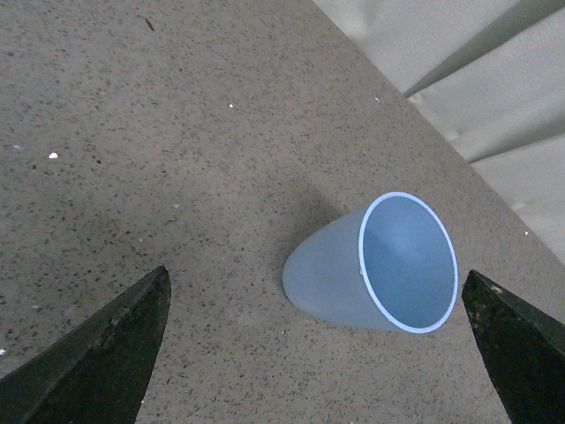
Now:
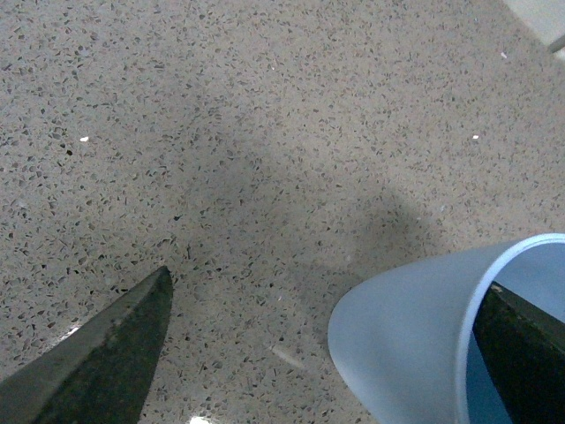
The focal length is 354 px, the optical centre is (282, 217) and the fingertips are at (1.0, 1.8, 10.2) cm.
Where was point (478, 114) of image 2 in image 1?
[364, 137]
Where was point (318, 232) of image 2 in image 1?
[269, 214]
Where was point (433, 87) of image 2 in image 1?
[334, 119]
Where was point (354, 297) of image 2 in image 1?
[296, 254]
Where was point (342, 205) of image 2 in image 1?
[283, 196]
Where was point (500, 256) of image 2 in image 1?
[369, 206]
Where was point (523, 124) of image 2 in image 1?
[392, 143]
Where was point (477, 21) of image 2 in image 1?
[358, 76]
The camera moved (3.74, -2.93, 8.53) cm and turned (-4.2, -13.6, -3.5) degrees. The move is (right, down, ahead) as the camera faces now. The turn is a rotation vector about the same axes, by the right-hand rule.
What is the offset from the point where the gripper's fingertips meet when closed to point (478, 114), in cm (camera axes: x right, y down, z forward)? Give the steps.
Same point in image 1: (364, 137)
Lens distortion: small
With the camera's turn undone = (364, 137) rotated by (4.2, 13.6, 3.5) degrees = (469, 109)
Shift in x = 469 − 478 = -9 px, too small to triangulate
Estimated depth ≈ 24.1 cm
Right of the camera ≈ 13.5 cm
Down from the camera ≈ -7.1 cm
From the fingertips = (right, down, depth) − fingertips = (13.5, -7.1, 24.1) − (1.0, 1.8, 10.2) = (12.5, -8.9, 13.9) cm
Between the fingers? no
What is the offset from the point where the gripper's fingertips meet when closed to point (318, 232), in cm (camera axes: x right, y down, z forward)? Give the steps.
Same point in image 1: (269, 214)
Lens distortion: small
With the camera's turn undone = (269, 214) rotated by (4.2, 13.6, 3.5) degrees = (355, 189)
Shift in y = 189 − 232 = -43 px
Pixels from centre = 189 − 217 = -28 px
Depth = (focal length × move down − pixels from centre × move ahead) ÷ shift = (354 × (-2.93) − (-28) × 8.53) ÷ (-43) = (-1037.22 − (-238.84)) ÷ (-43) = -798.38 ÷ (-43) = 18.6 cm
Right of the camera = (x − centre x) × depth ÷ focal length = (318 − 282) × 18.6 ÷ 354 = 1.9 cm
Down from the camera = (y − centre y) × depth ÷ focal length = (232 − 217) × 18.6 ÷ 354 = 0.8 cm
From the fingertips = (right, down, depth) − fingertips = (1.9, 0.8, 18.6) − (1.0, 1.8, 10.2) = (0.9, -1.0, 8.4) cm
Between the fingers? no
